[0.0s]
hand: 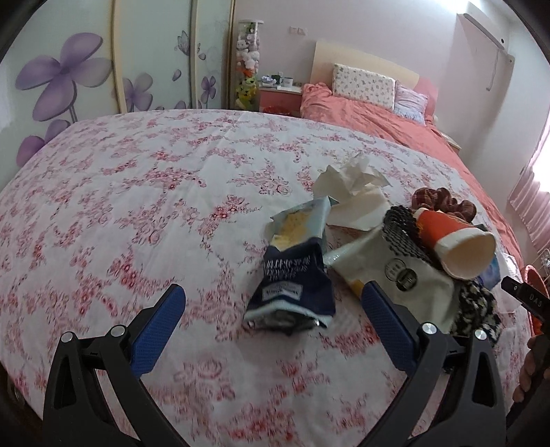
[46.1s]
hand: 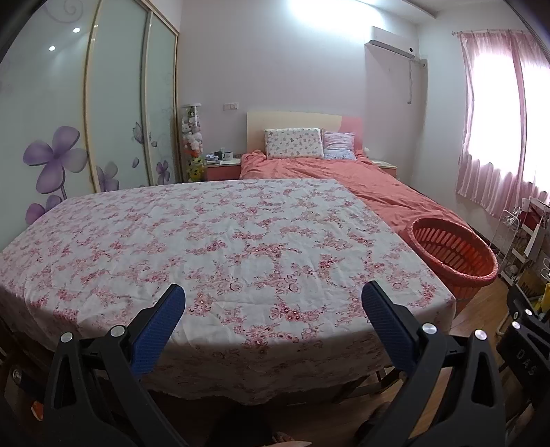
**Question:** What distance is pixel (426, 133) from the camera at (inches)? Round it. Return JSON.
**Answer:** {"value_in": 97}

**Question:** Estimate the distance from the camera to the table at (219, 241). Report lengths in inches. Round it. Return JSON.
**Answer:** {"value_in": 14}

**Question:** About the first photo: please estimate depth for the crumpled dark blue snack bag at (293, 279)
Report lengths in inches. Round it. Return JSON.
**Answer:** {"value_in": 5}

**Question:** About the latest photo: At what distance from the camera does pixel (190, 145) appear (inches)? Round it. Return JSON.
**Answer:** {"value_in": 89}

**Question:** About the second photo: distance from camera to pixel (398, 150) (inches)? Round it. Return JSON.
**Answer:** {"value_in": 108}

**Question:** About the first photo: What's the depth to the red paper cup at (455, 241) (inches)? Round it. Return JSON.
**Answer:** {"value_in": 5}

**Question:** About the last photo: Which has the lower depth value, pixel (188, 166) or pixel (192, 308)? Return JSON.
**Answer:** {"value": "pixel (192, 308)"}

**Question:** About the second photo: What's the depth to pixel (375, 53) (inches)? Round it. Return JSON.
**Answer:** {"value_in": 81}

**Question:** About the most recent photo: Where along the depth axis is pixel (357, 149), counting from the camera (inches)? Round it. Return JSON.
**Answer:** {"value_in": 101}

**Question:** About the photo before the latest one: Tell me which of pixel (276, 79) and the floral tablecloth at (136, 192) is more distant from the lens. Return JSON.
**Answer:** {"value": "pixel (276, 79)"}

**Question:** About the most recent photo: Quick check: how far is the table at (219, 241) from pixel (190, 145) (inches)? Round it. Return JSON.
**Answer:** {"value_in": 91}

